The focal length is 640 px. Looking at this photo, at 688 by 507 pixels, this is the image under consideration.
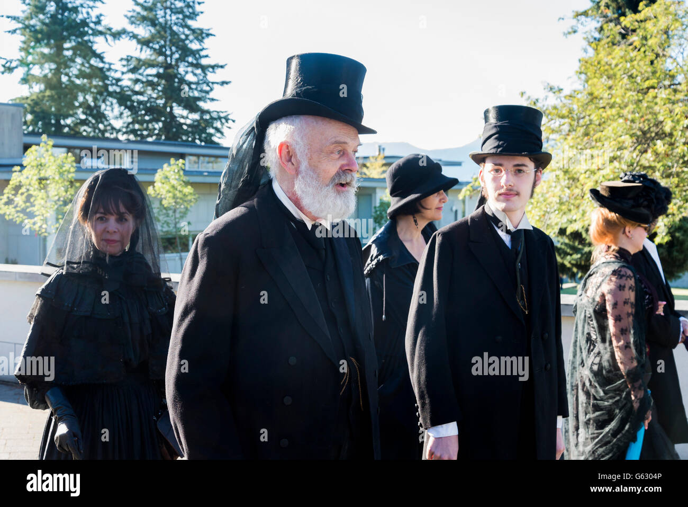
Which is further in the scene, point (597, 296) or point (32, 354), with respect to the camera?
point (597, 296)

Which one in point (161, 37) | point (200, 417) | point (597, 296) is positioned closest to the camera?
point (200, 417)

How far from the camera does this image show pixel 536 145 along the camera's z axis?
3221 millimetres

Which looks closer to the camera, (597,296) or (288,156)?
(288,156)

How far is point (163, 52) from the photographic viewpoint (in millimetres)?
43219

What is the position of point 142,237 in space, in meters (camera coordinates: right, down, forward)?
(-1.12, -0.09, 3.57)

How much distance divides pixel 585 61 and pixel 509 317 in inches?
444

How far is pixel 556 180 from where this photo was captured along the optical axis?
41.0ft

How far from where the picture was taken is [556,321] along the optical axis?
317 cm

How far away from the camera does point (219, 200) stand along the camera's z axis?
249cm

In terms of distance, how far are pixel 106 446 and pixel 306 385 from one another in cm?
158

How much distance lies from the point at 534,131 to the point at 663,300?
59.2 inches

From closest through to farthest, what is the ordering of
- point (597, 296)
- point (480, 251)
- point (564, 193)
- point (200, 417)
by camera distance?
point (200, 417)
point (480, 251)
point (597, 296)
point (564, 193)

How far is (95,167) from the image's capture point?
902 inches

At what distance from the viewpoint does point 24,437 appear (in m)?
6.08

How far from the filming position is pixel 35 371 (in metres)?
3.11

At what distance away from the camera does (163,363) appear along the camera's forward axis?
3.36m

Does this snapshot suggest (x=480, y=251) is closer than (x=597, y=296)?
Yes

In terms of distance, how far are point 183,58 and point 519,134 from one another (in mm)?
43996

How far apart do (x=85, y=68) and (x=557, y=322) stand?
44.0m

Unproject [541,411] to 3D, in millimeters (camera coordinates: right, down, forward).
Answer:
(889, 714, 2898)

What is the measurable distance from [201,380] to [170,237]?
78.7 ft
